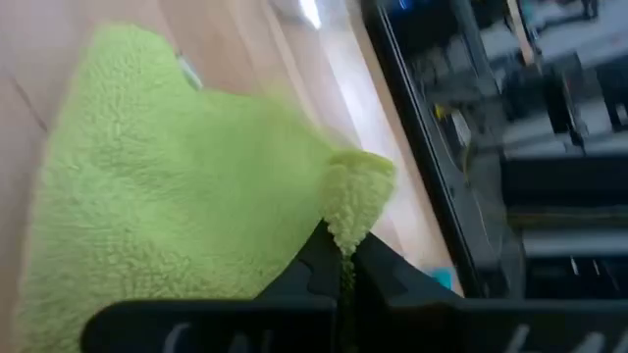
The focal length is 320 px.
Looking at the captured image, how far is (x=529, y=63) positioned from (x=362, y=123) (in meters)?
2.74

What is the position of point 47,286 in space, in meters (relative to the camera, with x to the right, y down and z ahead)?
(-0.089, 0.038, 0.106)

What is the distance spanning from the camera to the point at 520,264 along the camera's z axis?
396.1cm

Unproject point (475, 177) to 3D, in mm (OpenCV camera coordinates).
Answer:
(1715, 38, 3329)

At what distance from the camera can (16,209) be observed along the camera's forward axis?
11.2 centimetres

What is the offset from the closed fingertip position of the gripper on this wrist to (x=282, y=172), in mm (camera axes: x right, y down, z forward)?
(-30, -20, 90)

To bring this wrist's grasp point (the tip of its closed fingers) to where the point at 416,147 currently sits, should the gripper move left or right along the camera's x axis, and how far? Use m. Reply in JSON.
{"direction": "right", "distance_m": 0.112}

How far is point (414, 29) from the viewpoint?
2551 millimetres

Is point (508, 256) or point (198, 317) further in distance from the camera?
point (508, 256)

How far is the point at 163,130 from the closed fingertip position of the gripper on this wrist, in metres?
0.10

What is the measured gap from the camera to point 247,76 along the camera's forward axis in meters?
0.21

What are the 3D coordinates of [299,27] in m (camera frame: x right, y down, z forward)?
(-0.010, -0.120, 0.260)

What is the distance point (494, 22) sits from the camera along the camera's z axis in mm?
2494

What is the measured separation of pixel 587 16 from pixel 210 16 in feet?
11.14

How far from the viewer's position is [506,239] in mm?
3772

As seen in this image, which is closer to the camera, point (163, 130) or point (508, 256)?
point (163, 130)

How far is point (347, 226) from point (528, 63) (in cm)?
294.5

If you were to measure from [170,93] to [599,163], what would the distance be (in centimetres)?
495.4

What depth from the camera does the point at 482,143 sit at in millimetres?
3395

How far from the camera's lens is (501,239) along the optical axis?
3600mm

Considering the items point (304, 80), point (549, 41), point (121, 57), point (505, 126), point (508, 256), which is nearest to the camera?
point (121, 57)

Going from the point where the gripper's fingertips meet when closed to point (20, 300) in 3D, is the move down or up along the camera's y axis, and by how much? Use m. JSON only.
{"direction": "down", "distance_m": 0.024}

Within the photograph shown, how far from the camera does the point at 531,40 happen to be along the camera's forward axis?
95.90 inches

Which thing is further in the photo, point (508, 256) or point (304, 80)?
point (508, 256)

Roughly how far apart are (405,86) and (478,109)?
3.40 meters

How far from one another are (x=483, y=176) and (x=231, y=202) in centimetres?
391.0

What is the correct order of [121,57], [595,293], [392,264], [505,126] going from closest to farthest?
[392,264] → [121,57] → [595,293] → [505,126]
